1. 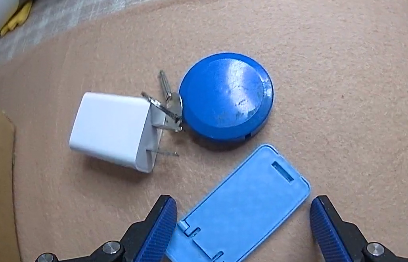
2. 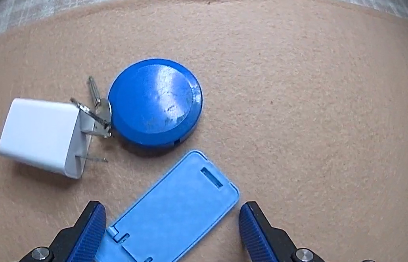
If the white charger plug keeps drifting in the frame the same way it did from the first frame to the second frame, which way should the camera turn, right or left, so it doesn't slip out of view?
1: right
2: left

2

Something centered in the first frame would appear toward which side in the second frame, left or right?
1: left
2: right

1

